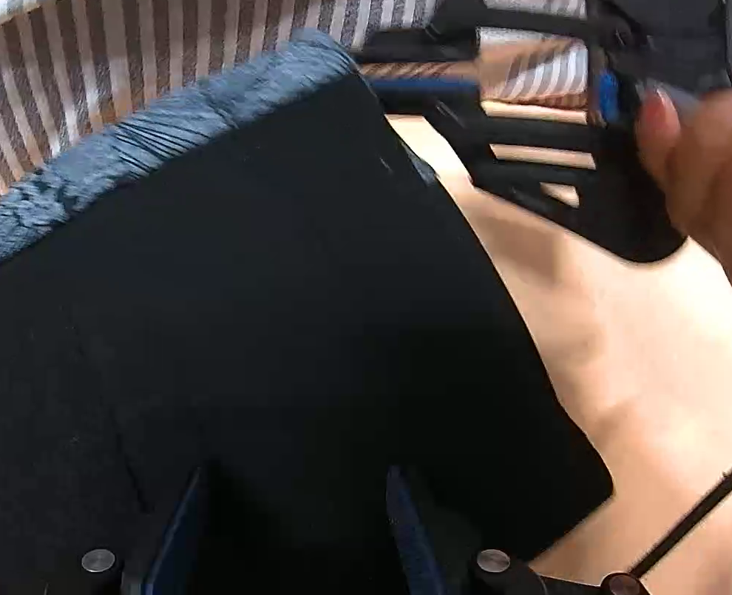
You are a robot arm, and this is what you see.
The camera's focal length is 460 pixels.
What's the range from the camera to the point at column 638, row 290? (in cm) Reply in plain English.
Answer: Close to 21.0 cm.
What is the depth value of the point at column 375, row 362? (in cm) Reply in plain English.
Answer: I'd say 13.2 cm.
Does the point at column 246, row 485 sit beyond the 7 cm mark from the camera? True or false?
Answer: True
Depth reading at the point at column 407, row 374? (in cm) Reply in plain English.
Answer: That's 13.1 cm.
